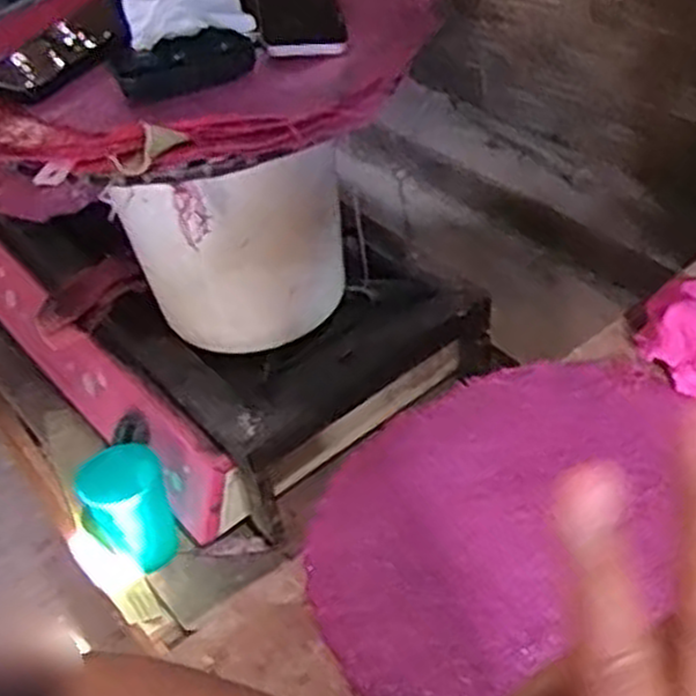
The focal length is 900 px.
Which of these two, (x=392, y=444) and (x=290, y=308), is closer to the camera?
(x=392, y=444)

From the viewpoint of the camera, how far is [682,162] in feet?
3.38

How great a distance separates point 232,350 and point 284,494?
16.9 cm

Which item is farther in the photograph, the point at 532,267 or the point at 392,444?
the point at 532,267

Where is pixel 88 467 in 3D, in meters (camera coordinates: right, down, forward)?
(-0.246, 0.114, 0.862)

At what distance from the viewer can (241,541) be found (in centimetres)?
91.4

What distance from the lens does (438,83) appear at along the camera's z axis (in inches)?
49.46

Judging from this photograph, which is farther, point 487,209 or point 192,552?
point 487,209

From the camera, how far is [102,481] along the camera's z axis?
2.797ft

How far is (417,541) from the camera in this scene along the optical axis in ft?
2.11

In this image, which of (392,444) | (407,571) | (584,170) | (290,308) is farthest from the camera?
(584,170)

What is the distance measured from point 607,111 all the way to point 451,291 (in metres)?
0.36

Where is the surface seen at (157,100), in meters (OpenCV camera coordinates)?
(-0.148, -0.193, 0.711)

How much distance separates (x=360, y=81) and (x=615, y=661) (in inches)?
22.54

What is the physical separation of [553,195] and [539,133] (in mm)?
134

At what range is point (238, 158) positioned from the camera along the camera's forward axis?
64.9 centimetres

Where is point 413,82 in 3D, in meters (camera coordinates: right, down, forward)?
(0.092, -0.371, 1.263)

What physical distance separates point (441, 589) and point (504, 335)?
2.184 ft

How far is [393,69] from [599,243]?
456mm

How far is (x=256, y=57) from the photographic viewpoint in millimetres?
731

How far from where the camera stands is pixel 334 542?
0.64 m

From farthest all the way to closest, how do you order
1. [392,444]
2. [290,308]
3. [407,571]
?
[290,308] → [392,444] → [407,571]

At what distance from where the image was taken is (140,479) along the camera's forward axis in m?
0.87
